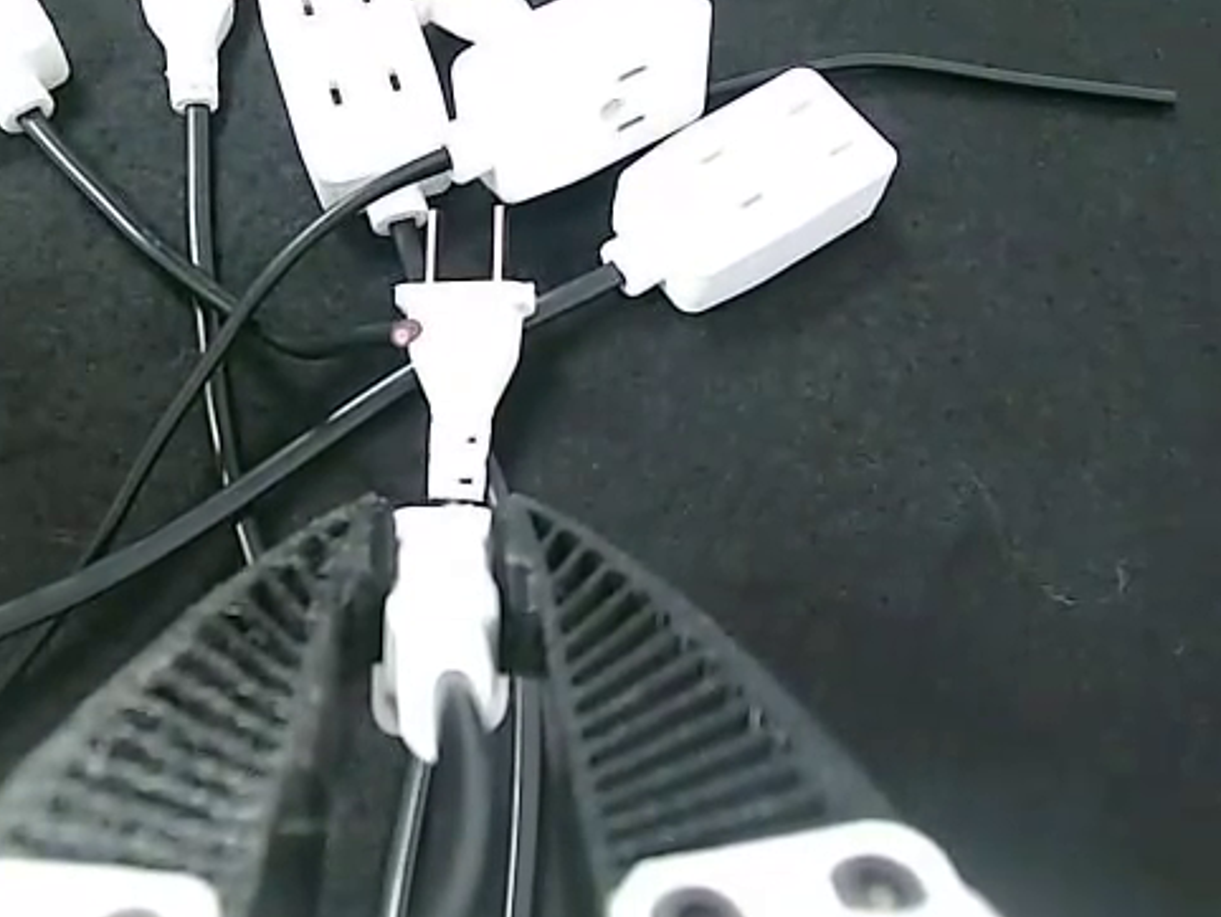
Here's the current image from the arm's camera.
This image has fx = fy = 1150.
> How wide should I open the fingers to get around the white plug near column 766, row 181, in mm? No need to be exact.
32 mm wide.
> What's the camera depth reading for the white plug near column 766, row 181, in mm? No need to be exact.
214 mm from the camera.
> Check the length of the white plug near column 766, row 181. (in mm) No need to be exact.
That's around 54 mm.
